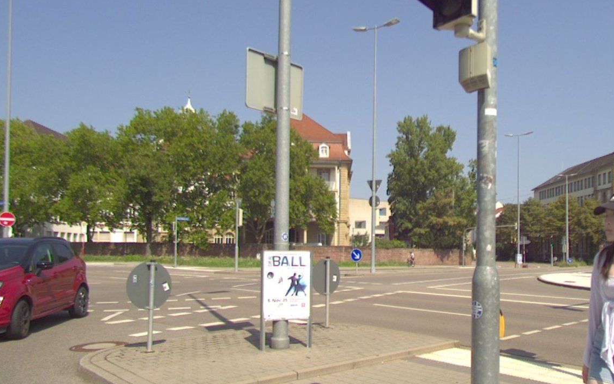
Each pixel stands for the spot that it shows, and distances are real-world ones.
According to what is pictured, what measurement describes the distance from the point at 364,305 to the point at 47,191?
213 feet

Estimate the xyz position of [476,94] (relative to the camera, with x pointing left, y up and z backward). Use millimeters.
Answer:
(-958, 535, -3009)

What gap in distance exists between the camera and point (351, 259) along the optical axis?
2576cm

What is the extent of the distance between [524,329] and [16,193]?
230 feet

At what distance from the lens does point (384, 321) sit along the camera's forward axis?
34.4 ft

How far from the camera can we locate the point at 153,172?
51.2m

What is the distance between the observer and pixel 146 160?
5597 centimetres

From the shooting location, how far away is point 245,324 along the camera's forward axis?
34.1 feet

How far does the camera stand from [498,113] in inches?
116

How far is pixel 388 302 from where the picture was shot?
14.1m

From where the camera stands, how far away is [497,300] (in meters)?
14.2

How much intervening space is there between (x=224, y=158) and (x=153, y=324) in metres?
58.1

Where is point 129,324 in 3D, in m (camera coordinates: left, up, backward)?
(3.45, -2.54, -10.88)

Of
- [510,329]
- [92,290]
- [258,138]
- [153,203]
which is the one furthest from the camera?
[258,138]

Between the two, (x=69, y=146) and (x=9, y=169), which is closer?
(x=69, y=146)

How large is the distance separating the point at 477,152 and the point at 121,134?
69625mm

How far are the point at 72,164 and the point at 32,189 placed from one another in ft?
20.6

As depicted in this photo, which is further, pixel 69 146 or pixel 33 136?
pixel 33 136

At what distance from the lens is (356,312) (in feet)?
39.6

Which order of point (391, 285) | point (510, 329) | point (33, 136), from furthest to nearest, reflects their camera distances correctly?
1. point (33, 136)
2. point (391, 285)
3. point (510, 329)

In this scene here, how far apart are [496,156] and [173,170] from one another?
65.7 metres

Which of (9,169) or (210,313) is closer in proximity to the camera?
(210,313)

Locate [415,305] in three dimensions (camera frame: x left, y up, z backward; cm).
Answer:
(-277, -279, -1336)
